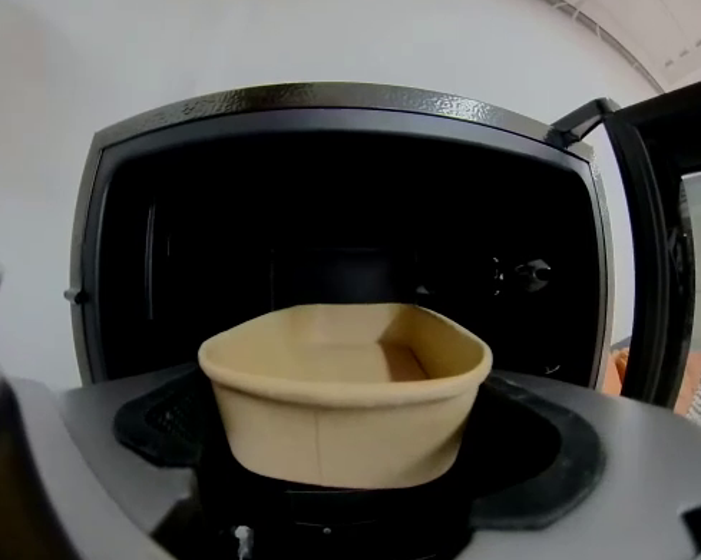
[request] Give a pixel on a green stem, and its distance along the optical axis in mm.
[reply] The camera can't see the green stem from here.
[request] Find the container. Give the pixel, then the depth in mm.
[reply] x=346, y=400, 57 mm
